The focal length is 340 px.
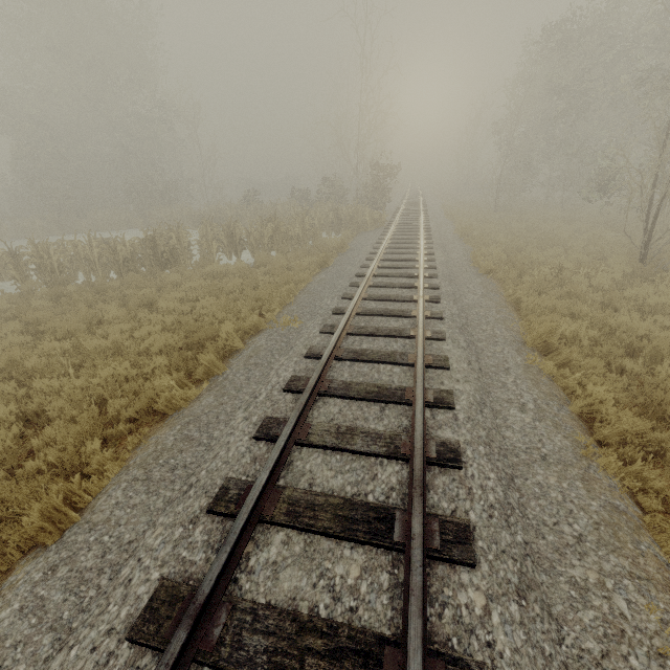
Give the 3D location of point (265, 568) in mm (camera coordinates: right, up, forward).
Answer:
(-590, -1983, 2840)

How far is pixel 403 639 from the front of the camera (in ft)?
7.59

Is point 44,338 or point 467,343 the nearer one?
point 467,343

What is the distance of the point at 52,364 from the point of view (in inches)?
259

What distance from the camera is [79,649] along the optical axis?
2438 millimetres

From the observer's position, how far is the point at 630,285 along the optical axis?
9789mm

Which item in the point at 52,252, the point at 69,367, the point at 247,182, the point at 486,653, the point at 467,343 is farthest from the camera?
the point at 247,182

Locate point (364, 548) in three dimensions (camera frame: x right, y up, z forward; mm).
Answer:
(264, -1883, 2961)

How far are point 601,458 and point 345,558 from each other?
3266 mm

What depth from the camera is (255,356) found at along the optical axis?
6.51m

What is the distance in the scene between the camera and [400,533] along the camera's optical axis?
118 inches

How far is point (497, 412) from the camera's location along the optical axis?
4715mm

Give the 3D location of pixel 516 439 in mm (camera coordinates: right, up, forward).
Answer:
(2304, -1321, 4250)

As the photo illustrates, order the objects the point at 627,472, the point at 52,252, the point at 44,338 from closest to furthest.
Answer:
the point at 627,472, the point at 44,338, the point at 52,252

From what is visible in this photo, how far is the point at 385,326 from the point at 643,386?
4407mm

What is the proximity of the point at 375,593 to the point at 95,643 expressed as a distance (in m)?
2.08

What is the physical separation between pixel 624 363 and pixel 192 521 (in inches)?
289

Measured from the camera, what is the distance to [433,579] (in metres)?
2.71

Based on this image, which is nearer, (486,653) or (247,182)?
(486,653)

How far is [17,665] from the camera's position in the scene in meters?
2.46

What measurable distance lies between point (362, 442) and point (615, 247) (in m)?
15.3

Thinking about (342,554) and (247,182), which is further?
(247,182)
